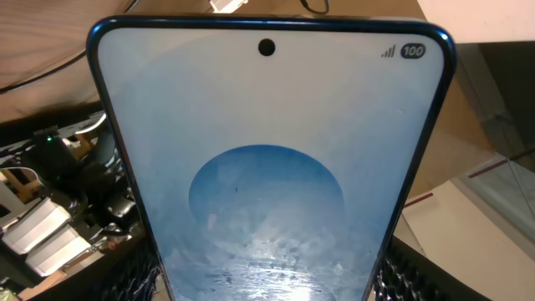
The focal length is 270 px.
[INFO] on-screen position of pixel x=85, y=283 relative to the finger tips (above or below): below
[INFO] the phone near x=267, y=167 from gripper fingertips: 1.3 in
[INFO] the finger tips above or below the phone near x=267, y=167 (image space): below
